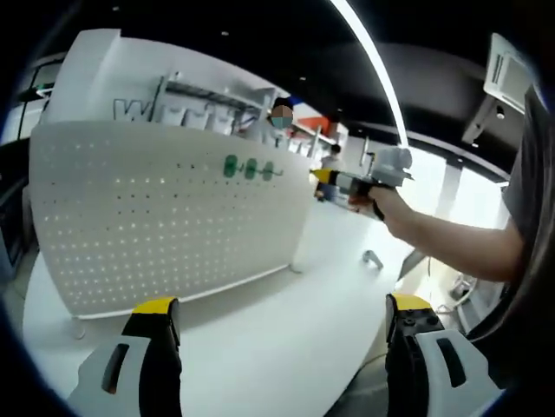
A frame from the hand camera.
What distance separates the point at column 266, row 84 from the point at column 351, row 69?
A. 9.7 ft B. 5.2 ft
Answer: B
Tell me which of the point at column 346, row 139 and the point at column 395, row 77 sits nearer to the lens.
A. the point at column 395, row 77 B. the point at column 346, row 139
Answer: A
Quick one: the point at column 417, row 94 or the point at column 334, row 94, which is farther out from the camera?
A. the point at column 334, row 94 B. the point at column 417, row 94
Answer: A
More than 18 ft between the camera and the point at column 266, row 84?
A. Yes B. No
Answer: B
